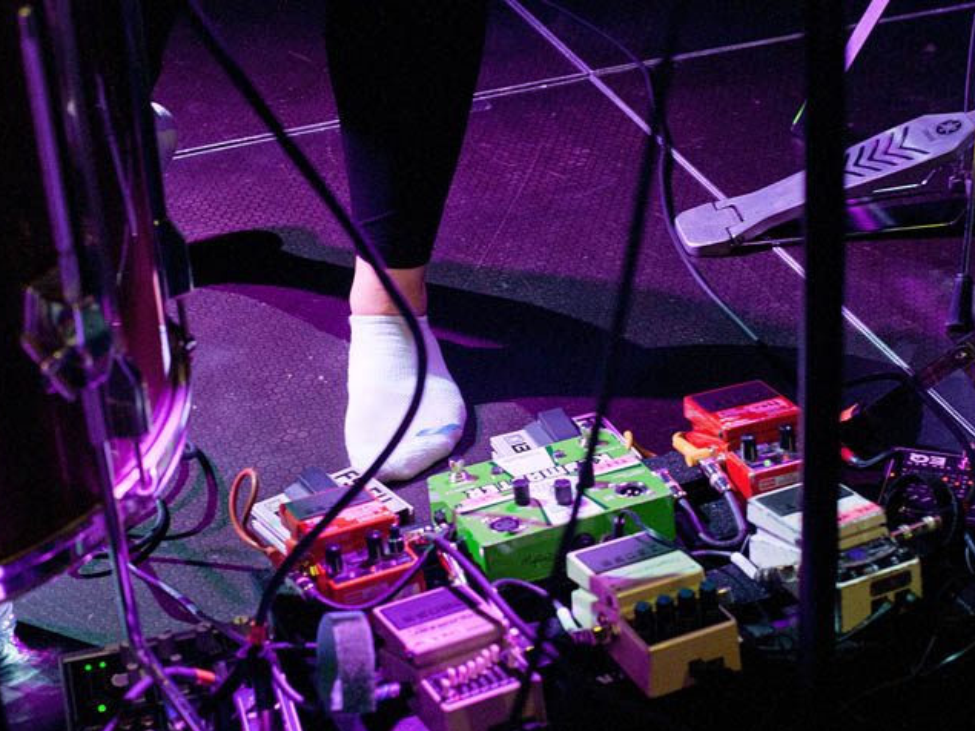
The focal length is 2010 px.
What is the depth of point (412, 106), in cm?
185.7
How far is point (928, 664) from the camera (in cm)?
148.2
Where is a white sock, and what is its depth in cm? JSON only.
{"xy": [393, 398], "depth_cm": 192.3}
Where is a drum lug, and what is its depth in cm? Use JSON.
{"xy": [65, 340], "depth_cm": 117.4}
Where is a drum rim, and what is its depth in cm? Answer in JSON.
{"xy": [92, 519], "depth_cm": 125.4}
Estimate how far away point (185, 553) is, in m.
1.795
